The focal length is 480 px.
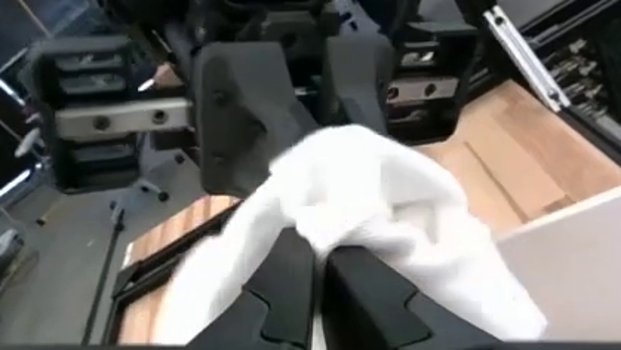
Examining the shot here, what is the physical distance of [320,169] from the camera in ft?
0.362

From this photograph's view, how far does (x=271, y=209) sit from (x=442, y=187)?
0.040 m

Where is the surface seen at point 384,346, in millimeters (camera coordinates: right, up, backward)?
(9, -22, -62)

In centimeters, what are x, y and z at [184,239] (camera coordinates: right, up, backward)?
(-22.8, -11.6, -85.0)

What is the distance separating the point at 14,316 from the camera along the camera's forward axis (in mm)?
3220

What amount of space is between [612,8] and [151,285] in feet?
2.597

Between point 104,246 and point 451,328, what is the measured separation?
3444 millimetres

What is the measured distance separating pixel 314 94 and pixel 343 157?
0.292 ft

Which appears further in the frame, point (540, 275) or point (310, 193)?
point (540, 275)

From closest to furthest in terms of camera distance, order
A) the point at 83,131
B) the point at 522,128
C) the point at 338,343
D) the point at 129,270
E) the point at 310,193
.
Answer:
the point at 338,343, the point at 310,193, the point at 83,131, the point at 522,128, the point at 129,270

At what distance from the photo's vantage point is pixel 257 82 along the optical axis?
0.166 metres

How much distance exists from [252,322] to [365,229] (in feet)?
0.130

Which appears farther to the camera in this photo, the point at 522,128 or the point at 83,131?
the point at 522,128

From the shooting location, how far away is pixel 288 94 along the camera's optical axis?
0.548ft

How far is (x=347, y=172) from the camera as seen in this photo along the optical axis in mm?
108

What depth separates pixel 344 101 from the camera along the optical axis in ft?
0.569

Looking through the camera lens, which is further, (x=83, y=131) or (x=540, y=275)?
(x=540, y=275)

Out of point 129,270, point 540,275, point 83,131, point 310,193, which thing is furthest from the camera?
point 129,270

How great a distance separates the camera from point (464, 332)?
0.063 m

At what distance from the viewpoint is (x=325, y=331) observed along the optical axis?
3.66 inches

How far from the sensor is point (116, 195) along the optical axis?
372.0 cm

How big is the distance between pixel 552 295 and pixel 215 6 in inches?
7.71

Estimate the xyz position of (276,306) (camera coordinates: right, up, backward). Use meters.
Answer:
(-0.005, -0.019, -0.069)
